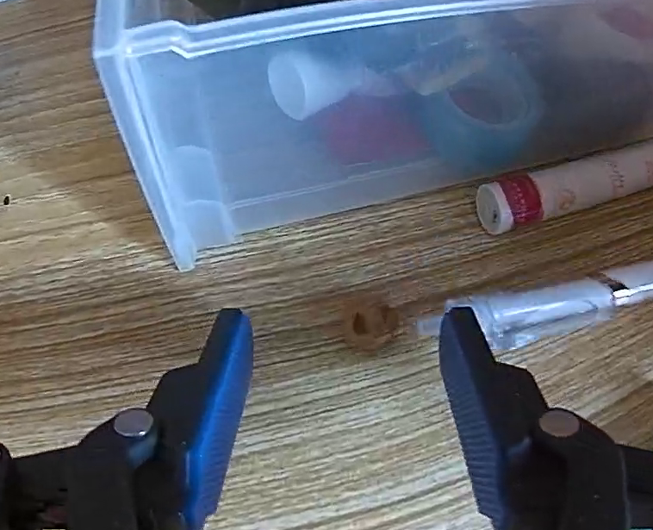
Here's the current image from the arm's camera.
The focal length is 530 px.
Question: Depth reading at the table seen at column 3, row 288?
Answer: 13.8 cm.

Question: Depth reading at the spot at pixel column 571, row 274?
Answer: 14.8 cm.

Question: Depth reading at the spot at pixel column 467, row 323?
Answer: 11.1 cm.

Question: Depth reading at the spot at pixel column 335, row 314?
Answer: 14.1 cm.

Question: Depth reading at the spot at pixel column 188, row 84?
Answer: 8.9 cm.

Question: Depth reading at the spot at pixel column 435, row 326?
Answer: 14.0 cm.

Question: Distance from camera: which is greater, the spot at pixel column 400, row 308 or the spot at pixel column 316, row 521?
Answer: The spot at pixel column 400, row 308.

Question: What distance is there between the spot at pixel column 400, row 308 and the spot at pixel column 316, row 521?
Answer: 6.0 cm.

